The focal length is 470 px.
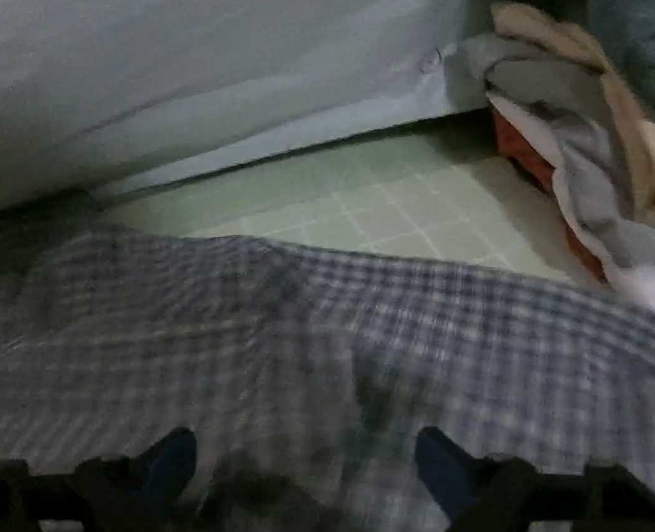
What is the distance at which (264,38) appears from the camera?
1.031ft

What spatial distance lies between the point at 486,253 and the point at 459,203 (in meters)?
0.064

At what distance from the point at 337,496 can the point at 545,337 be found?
0.435 ft

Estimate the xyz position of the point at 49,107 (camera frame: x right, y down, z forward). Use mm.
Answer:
(-199, -122, 286)

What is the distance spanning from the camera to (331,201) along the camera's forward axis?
1.206 ft

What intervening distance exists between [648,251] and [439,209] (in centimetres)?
16.5

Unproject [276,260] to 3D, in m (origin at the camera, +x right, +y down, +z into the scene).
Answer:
(-0.030, -0.004, 0.277)

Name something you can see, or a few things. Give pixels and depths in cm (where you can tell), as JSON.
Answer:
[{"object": "blue checked shirt", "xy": [300, 336]}, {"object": "green gridded mat", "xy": [363, 209], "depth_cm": 35.4}]

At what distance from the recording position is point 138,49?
11.13 inches

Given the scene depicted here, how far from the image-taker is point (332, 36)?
0.333 metres

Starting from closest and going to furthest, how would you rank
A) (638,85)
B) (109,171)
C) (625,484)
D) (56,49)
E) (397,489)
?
1. (625,484)
2. (397,489)
3. (638,85)
4. (56,49)
5. (109,171)

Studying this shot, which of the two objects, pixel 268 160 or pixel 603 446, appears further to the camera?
pixel 268 160

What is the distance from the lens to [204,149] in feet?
1.262

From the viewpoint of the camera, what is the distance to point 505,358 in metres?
0.217

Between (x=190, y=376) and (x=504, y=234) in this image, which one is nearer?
(x=190, y=376)

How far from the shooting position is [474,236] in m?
0.316

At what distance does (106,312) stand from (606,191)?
311 millimetres

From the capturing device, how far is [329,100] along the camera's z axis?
0.380 metres
